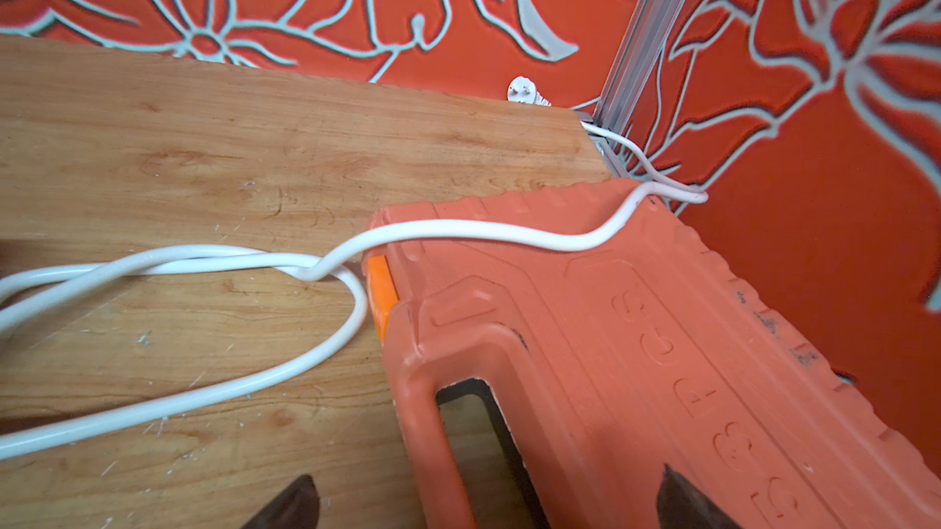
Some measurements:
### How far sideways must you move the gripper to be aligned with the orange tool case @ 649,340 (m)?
0.069 metres right

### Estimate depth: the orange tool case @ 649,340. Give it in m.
0.154 metres

